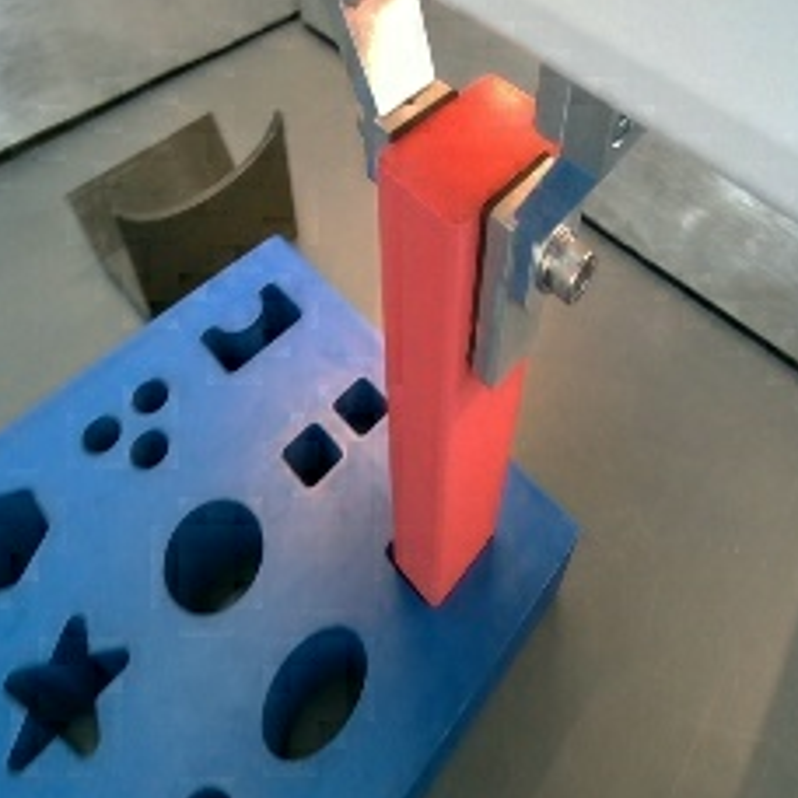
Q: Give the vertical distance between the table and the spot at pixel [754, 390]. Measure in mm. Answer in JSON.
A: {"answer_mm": 0}
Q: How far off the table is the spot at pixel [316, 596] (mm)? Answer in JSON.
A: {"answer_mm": 49}
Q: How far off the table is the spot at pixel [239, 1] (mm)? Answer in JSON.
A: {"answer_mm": 30}
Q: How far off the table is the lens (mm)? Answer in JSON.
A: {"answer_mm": 267}
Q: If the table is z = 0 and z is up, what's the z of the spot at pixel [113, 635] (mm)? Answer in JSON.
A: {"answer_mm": 50}
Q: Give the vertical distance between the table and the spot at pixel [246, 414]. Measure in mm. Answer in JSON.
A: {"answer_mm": 50}
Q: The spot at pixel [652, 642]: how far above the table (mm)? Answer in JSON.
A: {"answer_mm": 0}
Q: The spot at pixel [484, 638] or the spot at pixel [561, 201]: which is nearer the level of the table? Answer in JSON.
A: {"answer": "spot at pixel [484, 638]"}
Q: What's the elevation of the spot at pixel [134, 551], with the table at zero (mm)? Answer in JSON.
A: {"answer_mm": 50}
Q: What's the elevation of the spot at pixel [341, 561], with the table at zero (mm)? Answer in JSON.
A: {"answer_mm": 49}
